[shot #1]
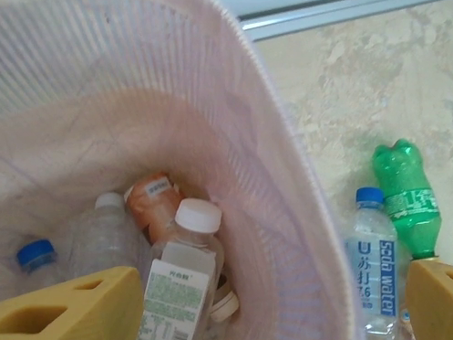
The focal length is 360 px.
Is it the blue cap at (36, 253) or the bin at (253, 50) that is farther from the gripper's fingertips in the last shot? blue cap
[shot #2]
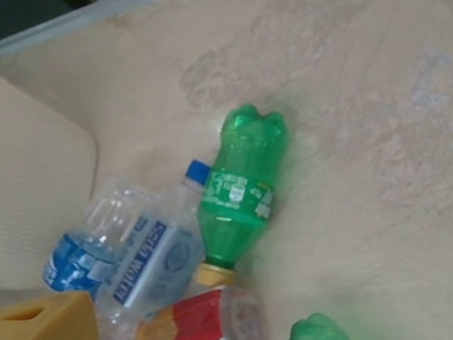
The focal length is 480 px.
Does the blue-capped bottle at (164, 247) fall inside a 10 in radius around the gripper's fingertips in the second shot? nope
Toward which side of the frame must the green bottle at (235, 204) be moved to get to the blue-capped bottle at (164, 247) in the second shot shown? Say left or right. left
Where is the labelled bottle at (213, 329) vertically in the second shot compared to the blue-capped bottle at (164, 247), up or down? down
